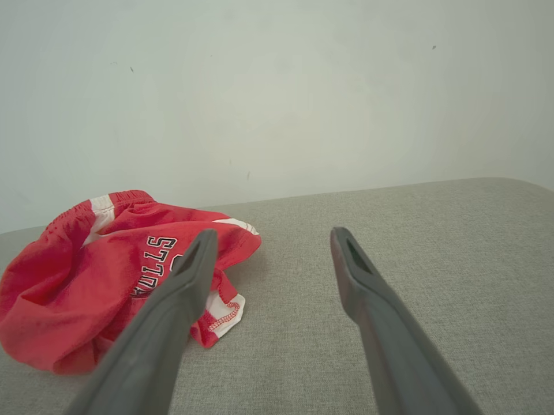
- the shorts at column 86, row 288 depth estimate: 22.8 cm.
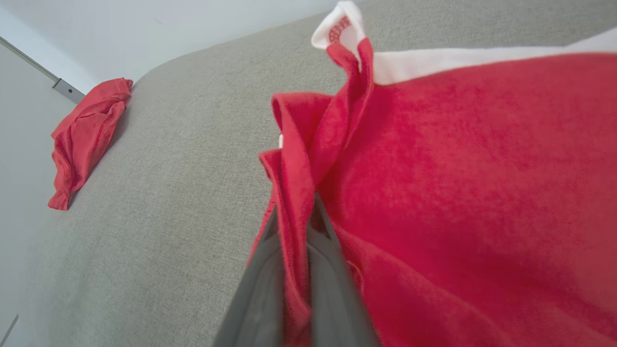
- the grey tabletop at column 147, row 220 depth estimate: 25.1 cm.
